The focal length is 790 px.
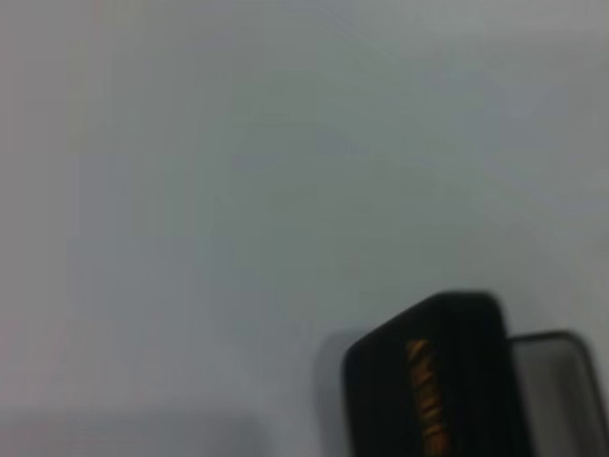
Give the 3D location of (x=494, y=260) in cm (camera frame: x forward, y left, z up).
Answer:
(28.6, -6.8, -1.1)

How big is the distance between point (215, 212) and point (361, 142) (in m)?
0.06

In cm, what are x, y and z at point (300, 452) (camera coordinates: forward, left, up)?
(26.4, 0.1, -7.4)

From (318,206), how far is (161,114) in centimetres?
7.5

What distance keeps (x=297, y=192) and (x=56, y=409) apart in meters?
0.11

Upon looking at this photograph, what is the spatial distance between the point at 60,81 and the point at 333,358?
0.523ft

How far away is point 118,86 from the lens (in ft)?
1.06

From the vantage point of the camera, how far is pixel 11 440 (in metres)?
0.27

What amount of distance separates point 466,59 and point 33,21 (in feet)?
0.59

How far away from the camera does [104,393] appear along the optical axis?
27.5 centimetres

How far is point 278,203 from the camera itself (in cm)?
29.9

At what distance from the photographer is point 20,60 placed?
33.1 cm

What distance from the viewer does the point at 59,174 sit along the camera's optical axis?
1.013 feet

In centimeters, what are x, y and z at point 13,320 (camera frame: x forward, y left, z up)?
(28.7, 10.4, -3.3)

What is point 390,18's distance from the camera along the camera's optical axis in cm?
32.8

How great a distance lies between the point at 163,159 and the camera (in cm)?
30.9

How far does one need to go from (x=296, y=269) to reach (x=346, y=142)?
2.16 inches

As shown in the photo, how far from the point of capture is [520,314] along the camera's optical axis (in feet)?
0.91
